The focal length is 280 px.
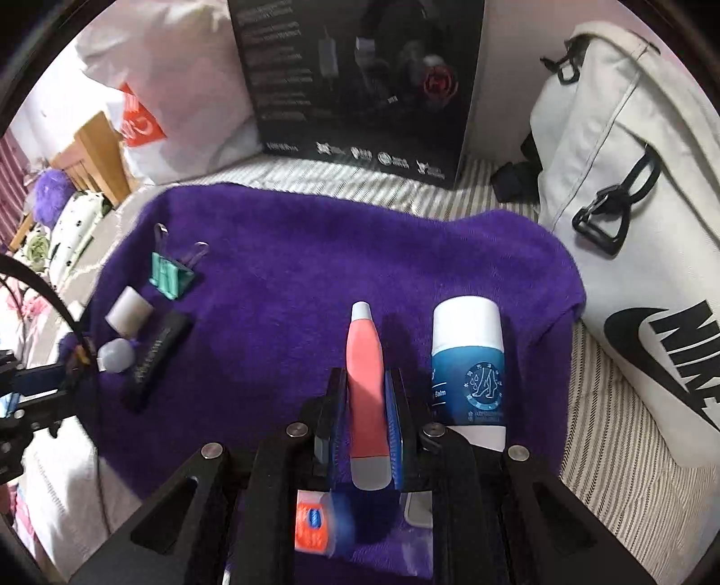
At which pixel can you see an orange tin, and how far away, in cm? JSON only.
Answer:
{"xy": [311, 527], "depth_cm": 9.0}

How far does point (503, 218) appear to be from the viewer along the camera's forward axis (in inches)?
6.12

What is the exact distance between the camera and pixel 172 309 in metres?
0.169

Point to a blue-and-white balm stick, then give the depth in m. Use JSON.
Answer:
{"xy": [468, 369], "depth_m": 0.109}

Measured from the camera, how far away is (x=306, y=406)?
94 mm

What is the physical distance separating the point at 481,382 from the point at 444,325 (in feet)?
0.108

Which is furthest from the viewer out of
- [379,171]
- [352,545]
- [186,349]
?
[379,171]

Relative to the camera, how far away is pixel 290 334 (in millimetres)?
158

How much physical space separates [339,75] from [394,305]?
0.186 m

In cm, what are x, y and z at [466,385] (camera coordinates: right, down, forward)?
(4.2, 3.3, 10.6)

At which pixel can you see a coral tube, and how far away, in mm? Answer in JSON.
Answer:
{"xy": [366, 387], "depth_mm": 115}

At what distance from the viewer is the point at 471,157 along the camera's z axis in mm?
259

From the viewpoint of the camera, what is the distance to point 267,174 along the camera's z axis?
0.824 ft

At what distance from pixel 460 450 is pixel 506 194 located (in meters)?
0.229

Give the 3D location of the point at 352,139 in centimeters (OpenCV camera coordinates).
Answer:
(-1.2, -15.0, 21.7)

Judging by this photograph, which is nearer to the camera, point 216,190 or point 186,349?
point 186,349

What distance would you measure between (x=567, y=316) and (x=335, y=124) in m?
0.232

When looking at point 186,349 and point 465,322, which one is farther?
point 186,349

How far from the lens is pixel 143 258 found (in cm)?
18.3

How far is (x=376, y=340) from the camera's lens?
0.128 meters
